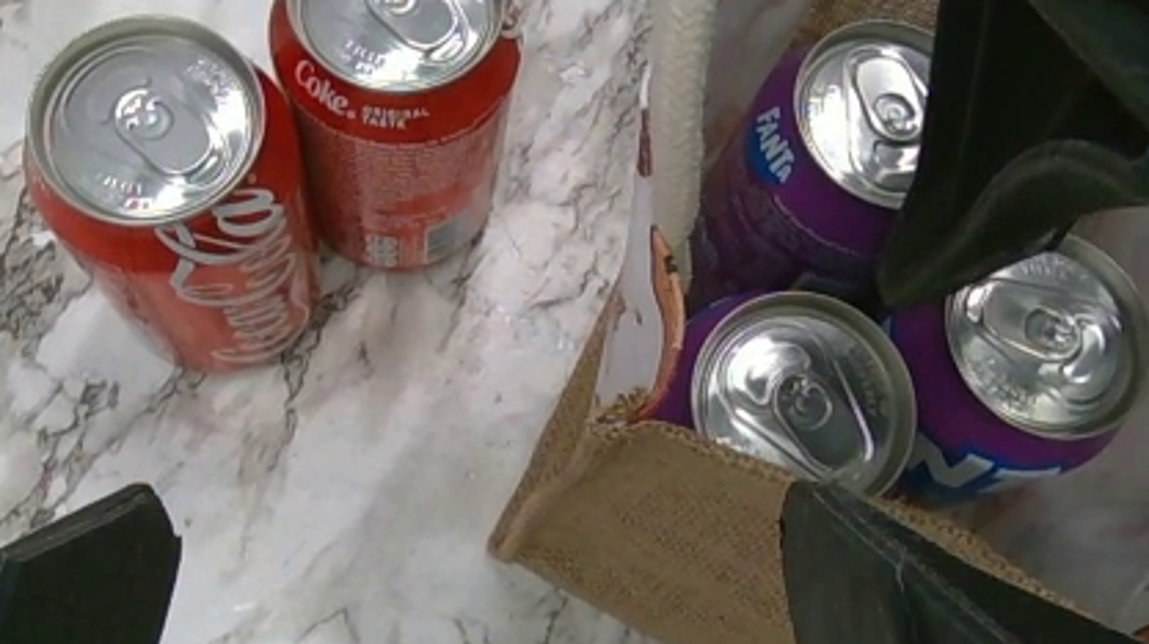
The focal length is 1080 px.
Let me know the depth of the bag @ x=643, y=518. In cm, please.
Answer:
Around 25.7 centimetres.
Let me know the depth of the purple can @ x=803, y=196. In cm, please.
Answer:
Around 27.0 centimetres.
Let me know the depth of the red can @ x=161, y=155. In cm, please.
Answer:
Around 24.7 centimetres.
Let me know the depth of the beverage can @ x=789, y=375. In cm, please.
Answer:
Around 25.0 centimetres.
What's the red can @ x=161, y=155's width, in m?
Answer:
roughly 0.060 metres
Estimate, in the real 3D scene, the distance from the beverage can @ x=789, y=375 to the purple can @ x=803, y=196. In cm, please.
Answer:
I'd say 5.0 centimetres.
